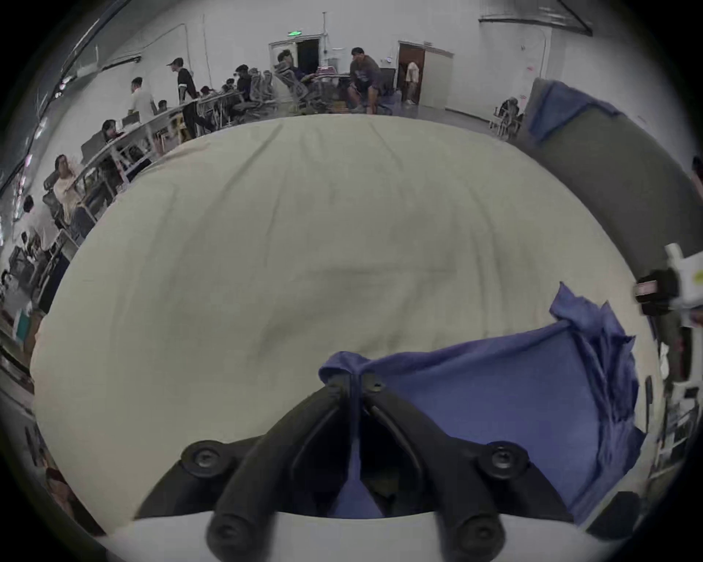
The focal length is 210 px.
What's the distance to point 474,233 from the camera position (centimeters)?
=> around 27.3cm
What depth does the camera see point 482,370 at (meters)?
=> around 0.143m
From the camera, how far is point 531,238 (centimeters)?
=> around 28.3cm
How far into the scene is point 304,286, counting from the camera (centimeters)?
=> around 21.4cm
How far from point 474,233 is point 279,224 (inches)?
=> around 11.2in
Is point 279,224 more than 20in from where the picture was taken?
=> no
